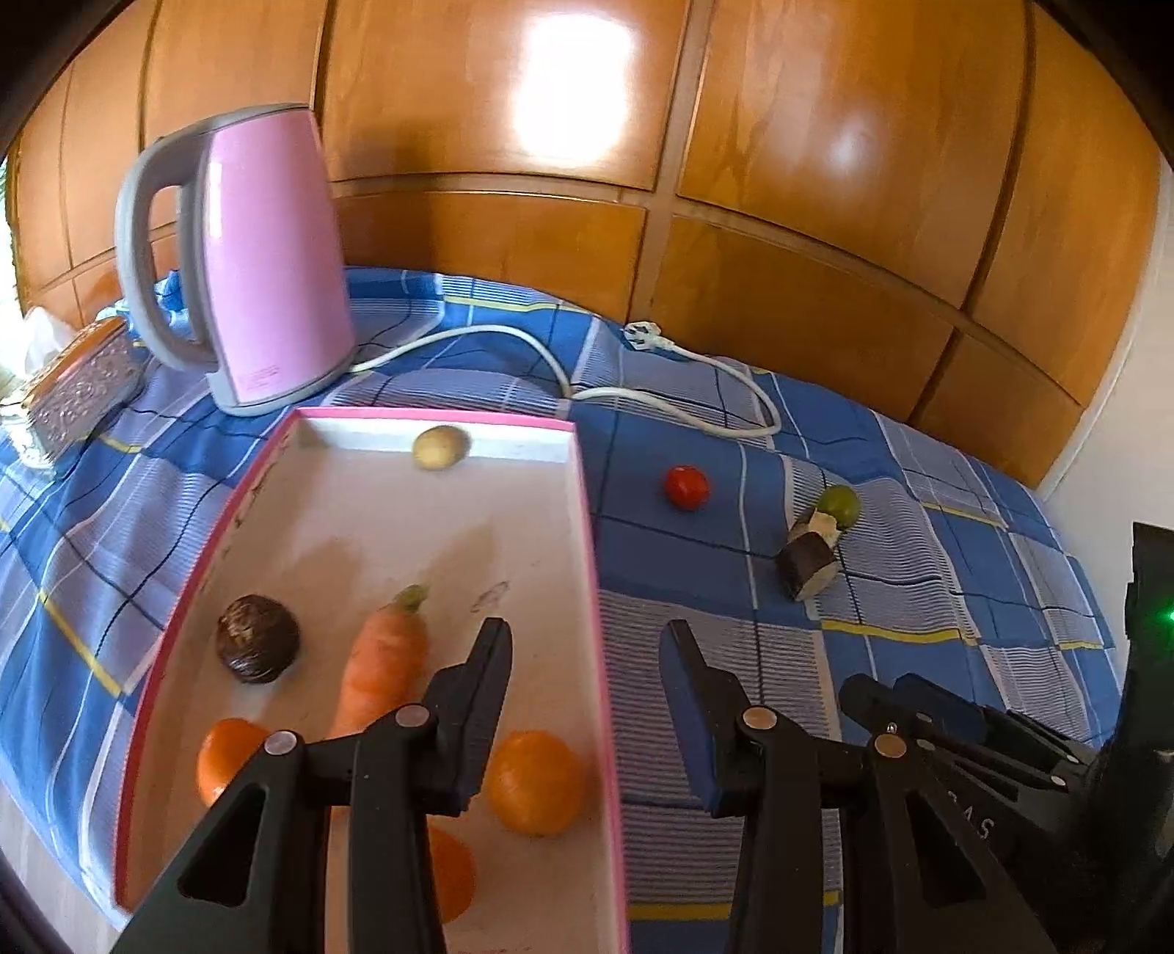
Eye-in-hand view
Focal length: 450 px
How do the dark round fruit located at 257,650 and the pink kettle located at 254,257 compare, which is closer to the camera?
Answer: Closer: the dark round fruit
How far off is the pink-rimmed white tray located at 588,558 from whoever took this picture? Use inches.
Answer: Roughly 7.8 inches from the viewpoint.
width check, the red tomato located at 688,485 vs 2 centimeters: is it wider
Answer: Yes
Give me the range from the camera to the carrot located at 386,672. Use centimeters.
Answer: That's 14.7 centimeters.
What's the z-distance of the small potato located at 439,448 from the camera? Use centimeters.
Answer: 25.5 centimeters from the camera.
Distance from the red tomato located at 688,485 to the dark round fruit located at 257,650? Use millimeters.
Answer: My estimate is 248 millimeters.
